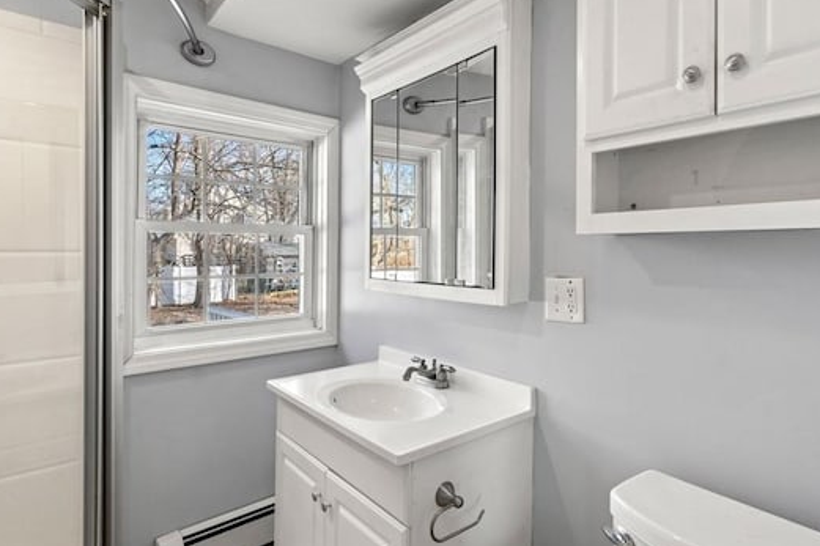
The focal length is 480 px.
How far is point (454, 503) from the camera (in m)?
1.251
